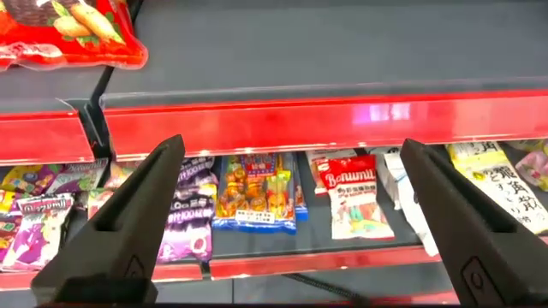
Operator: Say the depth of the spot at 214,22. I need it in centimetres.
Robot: Estimated at 27 centimetres.
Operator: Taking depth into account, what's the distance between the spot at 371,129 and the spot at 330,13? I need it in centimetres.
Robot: It's about 13 centimetres.
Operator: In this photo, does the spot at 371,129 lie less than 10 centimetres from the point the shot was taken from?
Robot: no
